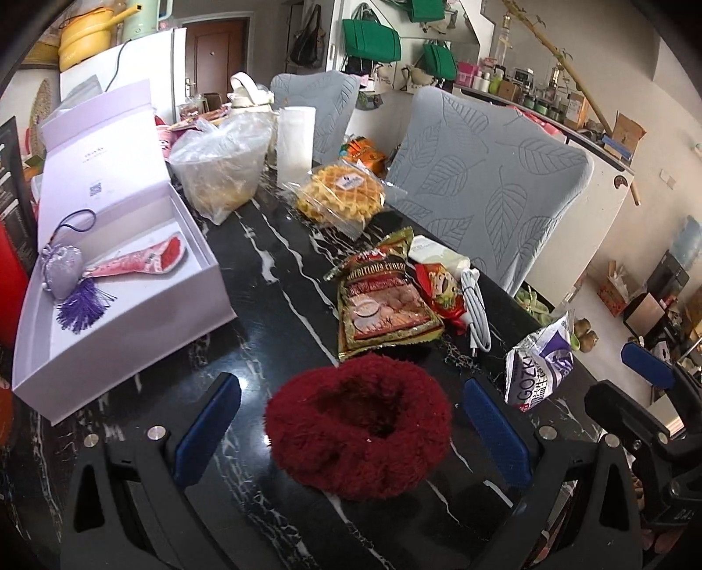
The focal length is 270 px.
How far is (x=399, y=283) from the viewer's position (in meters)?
0.20

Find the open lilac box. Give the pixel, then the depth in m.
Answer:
[132,307], 0.135 m

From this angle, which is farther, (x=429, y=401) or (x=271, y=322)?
(x=271, y=322)

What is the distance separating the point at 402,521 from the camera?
0.389 ft

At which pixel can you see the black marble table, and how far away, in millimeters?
(272, 285), 243 millimeters

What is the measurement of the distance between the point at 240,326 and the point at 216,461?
11.0cm

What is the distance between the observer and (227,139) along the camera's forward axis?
27.6cm

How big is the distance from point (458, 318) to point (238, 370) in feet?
0.60

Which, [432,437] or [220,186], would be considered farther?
[220,186]

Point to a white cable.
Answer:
[476,309]

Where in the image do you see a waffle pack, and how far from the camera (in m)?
(342, 189), 0.285 m

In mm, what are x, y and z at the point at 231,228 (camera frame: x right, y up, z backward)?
(-146, 85, -303)

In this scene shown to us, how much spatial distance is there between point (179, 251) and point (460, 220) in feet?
1.64

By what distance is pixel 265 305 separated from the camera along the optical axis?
8.88 inches

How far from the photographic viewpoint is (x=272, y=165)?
446 mm

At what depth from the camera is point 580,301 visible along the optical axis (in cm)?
143.9

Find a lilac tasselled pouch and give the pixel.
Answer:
(64, 268)

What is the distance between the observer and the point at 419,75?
1686 mm

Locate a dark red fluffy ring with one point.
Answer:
(358, 423)

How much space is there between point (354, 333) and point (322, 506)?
0.12 meters

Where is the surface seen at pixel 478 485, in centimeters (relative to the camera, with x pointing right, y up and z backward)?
(8.7, -12.8, -13.4)

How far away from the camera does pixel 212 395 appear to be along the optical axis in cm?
8.6
